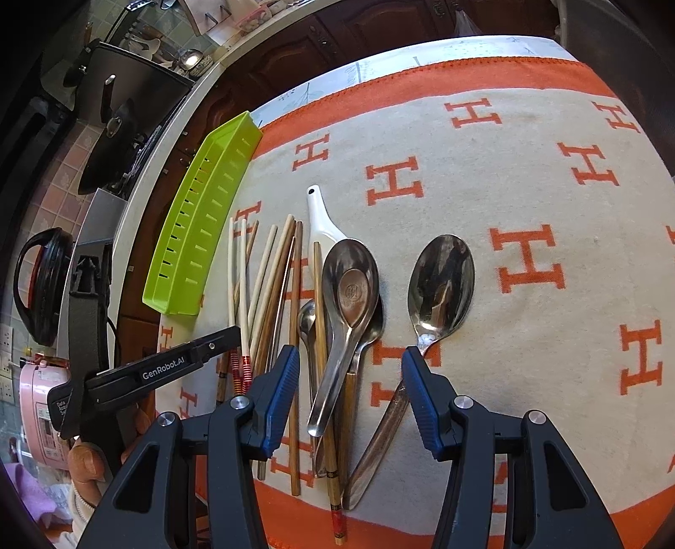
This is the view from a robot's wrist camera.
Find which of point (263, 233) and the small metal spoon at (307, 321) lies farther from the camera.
point (263, 233)

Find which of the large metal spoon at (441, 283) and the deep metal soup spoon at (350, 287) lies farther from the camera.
the deep metal soup spoon

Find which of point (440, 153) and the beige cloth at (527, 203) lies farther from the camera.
point (440, 153)

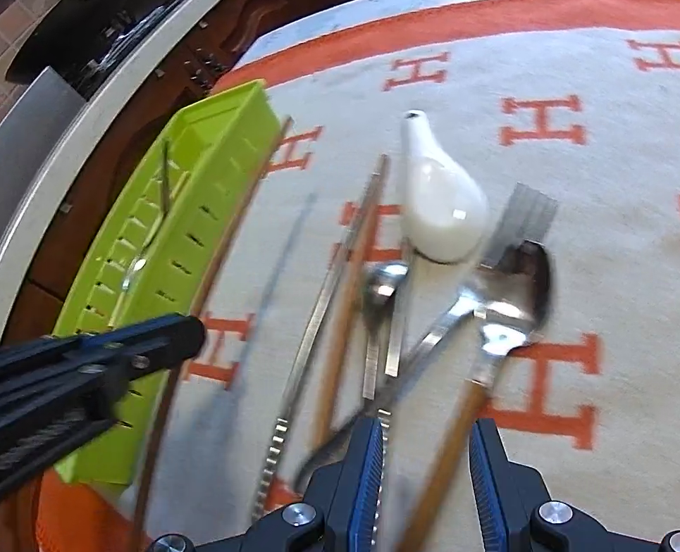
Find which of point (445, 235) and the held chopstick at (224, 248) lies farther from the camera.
the held chopstick at (224, 248)

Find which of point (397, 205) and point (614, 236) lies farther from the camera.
point (397, 205)

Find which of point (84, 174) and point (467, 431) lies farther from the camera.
point (84, 174)

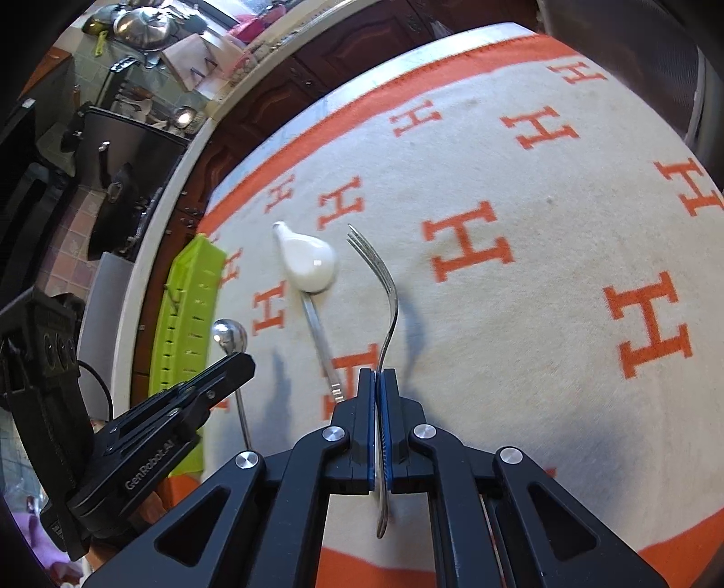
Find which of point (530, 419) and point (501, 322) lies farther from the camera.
point (501, 322)

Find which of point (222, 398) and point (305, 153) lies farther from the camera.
point (305, 153)

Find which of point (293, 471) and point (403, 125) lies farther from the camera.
point (403, 125)

